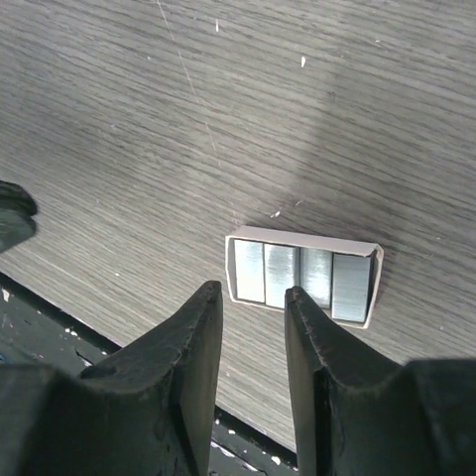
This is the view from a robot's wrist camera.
The box @ <345, 248>: left or right of the hand?
A. left
B. right

B

What is the distance between the camera and the box @ <345, 248>?
A. 0.07 meters
B. 0.03 meters
C. 0.15 meters

C

